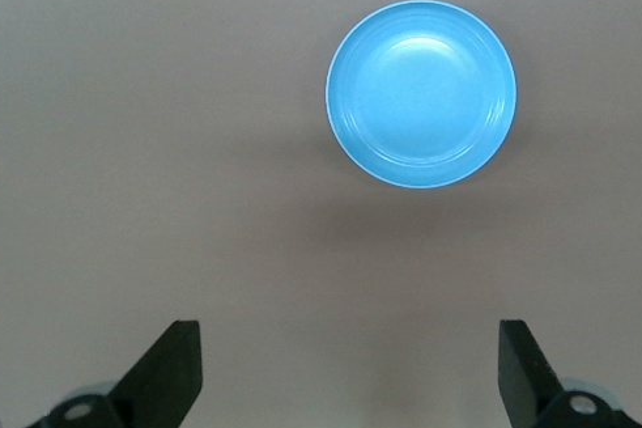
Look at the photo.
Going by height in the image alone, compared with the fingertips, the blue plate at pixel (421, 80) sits higher.
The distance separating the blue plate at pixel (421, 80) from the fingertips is 40 cm.
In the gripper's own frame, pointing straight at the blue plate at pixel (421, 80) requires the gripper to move up.
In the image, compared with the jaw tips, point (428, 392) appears lower.
